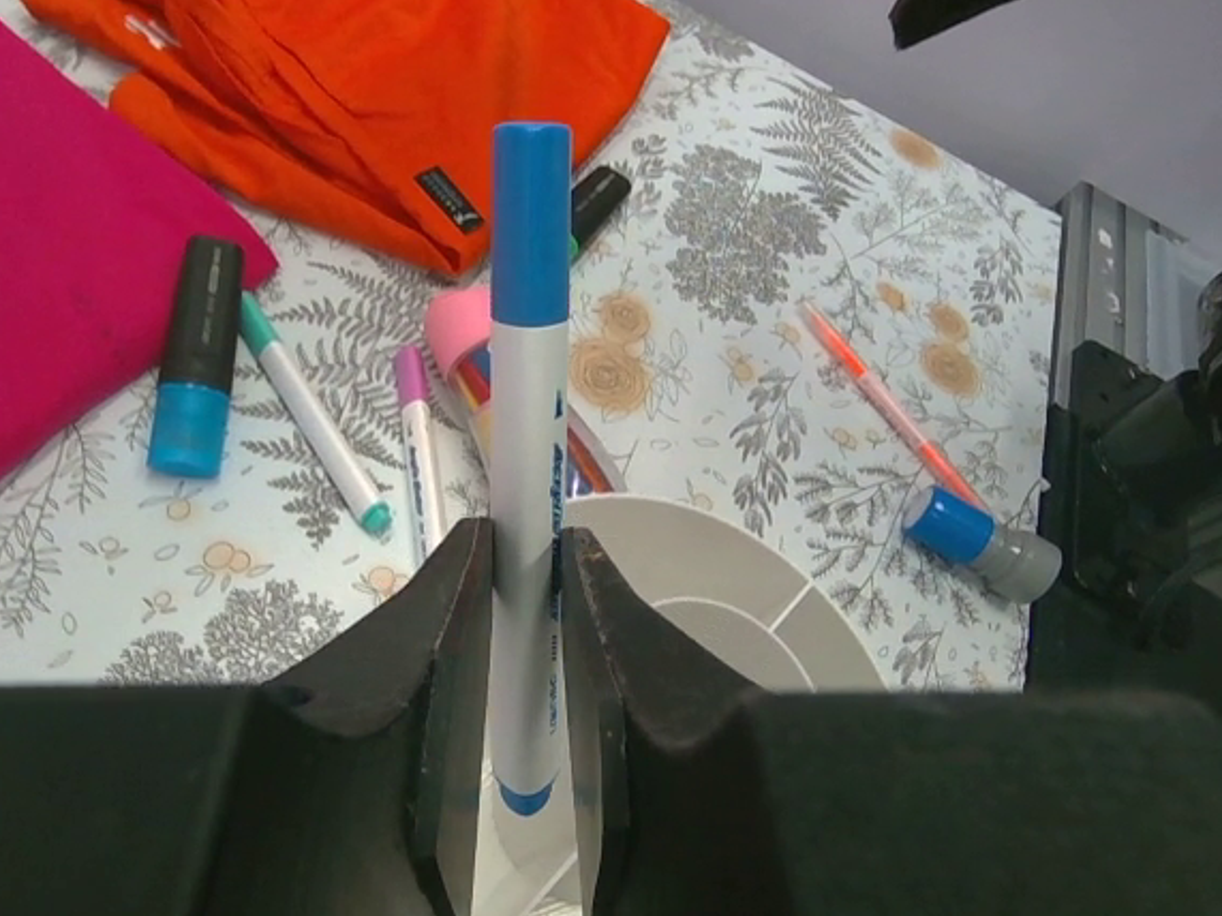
How much distance separates the camera from the blue-capped black marker at (193, 358)? Answer in a sentence. Answer: I'd estimate 324 mm.
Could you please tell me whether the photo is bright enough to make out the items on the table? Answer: Yes, the scene is well lit and the items on the table are easy to make out.
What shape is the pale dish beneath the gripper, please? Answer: It looks round, with a curved rim and sections marked off by dividers.
Would the blue-capped black marker at (193, 358) make it through a 60 mm-wide passage? (yes/no) Answer: yes
From this vantage point, how far off is the blue cap at (531, 230)? Answer in a sentence. Answer: I'd estimate 127 mm.
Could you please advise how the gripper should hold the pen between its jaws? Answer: Keep a steady, gentle grip around the pen's barrel so it neither slips nor gets crushed.
